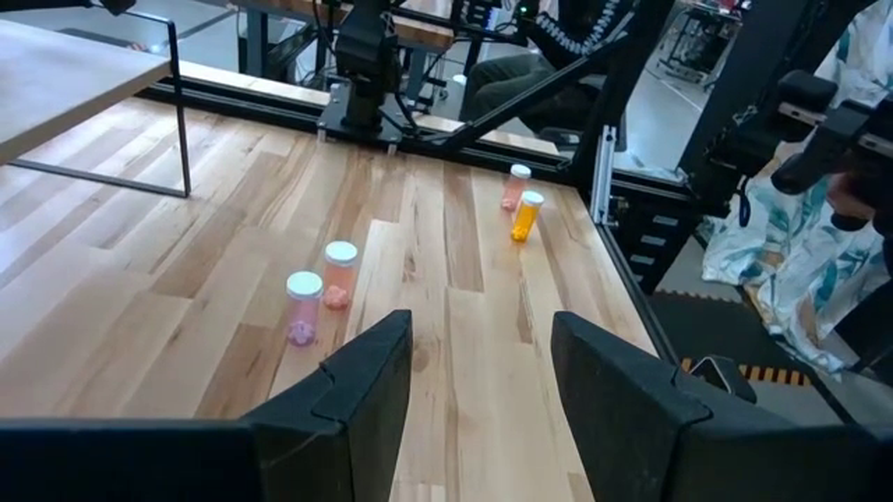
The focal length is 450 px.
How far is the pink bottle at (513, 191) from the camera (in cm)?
62.6
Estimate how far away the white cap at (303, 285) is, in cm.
32.1
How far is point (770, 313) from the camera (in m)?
2.333
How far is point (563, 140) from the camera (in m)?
0.852
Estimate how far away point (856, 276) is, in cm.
204.4
